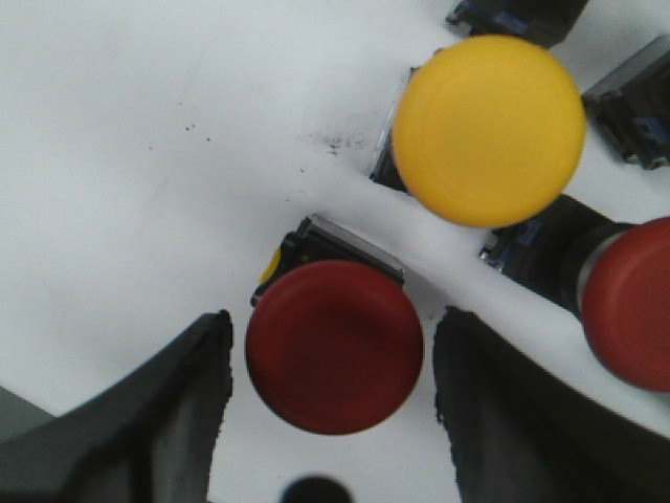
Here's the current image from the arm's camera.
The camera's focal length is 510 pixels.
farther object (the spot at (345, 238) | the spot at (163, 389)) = spot at (345, 238)
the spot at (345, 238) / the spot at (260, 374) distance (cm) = 6.0
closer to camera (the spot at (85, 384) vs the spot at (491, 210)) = spot at (491, 210)
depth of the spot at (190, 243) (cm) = 18.1
